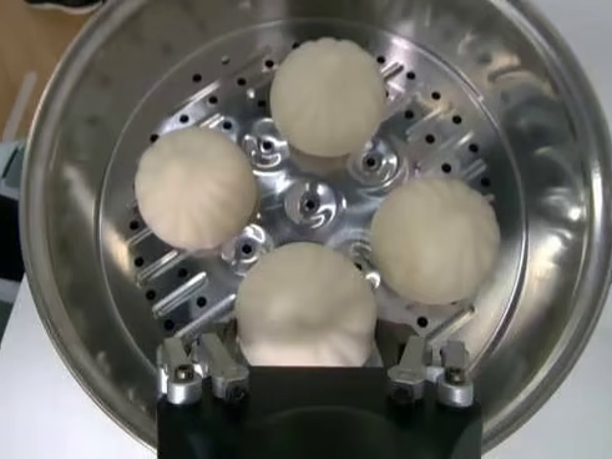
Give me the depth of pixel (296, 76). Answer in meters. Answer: 0.250 meters
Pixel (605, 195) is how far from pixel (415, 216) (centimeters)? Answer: 8.8 centimeters
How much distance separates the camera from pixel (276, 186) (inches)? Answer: 10.8 inches
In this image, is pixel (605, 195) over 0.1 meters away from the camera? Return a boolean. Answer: true
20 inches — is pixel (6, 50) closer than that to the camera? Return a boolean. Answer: false
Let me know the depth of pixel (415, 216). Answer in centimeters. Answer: 22.9 centimeters
